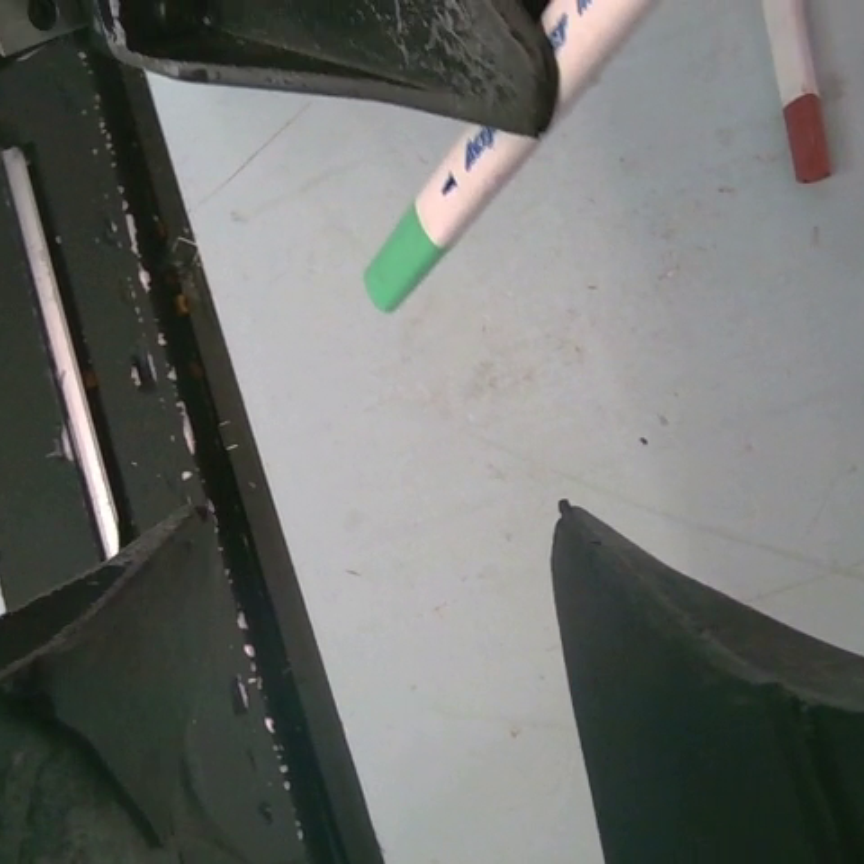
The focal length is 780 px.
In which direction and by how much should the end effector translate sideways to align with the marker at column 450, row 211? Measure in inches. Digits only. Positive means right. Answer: +0.5
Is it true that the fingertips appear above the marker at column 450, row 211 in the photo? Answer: no
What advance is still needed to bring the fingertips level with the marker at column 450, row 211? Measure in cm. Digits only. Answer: 4.6
